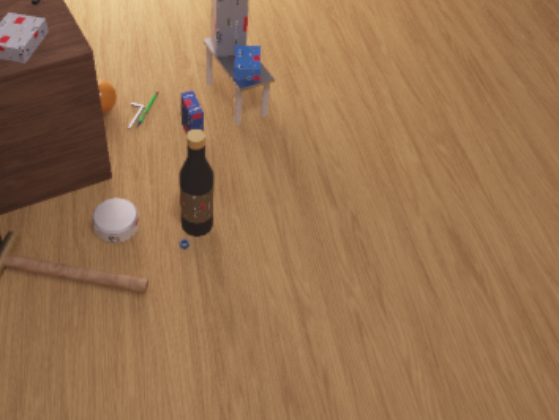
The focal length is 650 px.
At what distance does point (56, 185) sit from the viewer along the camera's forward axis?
1.217 metres

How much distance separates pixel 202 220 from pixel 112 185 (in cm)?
22.4

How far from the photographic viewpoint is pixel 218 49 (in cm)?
136.8

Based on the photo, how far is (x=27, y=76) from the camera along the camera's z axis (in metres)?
1.013

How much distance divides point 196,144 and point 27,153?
0.326 m

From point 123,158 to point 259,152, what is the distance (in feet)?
0.925

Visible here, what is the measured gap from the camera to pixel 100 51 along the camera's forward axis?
5.053 ft

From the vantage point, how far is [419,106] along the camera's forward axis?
58.90 inches

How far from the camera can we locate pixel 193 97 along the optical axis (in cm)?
132.8

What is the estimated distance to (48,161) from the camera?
3.821ft

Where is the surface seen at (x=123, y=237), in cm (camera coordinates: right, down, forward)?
(-28.4, 5.1, 117.3)

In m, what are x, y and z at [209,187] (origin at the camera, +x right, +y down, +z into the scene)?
(-0.122, -0.040, 1.120)

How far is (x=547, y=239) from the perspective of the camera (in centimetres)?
128.0

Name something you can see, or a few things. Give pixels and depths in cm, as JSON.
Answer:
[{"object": "box", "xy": [247, 63], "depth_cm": 132.4}, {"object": "bottle", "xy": [196, 187], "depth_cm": 110.3}, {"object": "can", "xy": [116, 220], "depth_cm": 117.2}]
